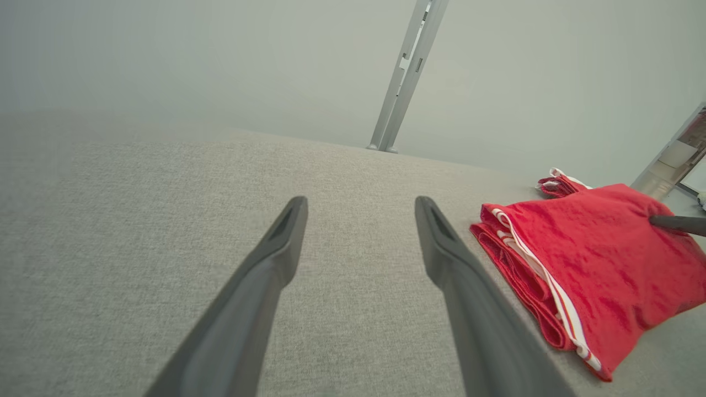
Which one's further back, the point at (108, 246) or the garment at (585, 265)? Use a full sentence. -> Comparing the point at (108, 246) with the garment at (585, 265), the object at greater depth is the garment at (585, 265).
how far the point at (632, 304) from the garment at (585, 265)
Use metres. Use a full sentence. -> The actual distance between the point at (632, 304) and the garment at (585, 265) is close to 0.051 m.
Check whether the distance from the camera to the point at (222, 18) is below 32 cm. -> No.
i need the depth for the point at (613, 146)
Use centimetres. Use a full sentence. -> The point at (613, 146) appears at a camera distance of 95.2 cm.
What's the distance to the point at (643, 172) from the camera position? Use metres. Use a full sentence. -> The point at (643, 172) is at a depth of 1.021 m.
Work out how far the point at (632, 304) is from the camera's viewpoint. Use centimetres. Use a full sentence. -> From the lens, the point at (632, 304) is about 24.1 cm away.
